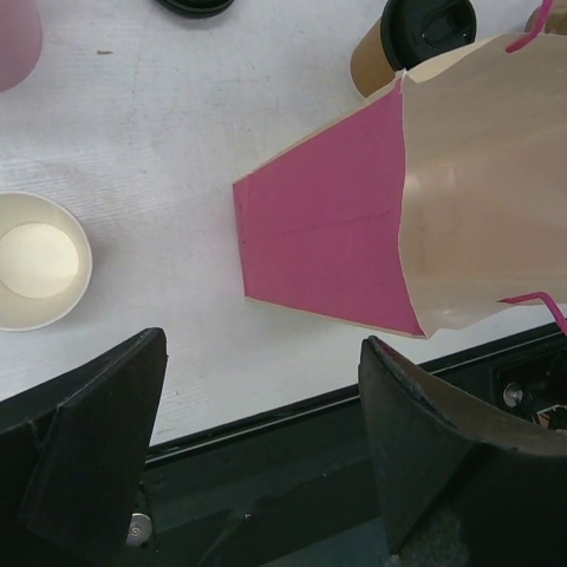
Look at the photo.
Aligning the TCP with the paper bag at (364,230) requires a shift to the right.
Projected onto the approach axis, the distance from the fingertips to the black lid at (422,30) comes to 31.6 cm.
The left/right displacement of the black lid at (422,30) relative to the tool tip is 11.8 cm to the right.
The paper bag sits 22.3 cm from the camera.
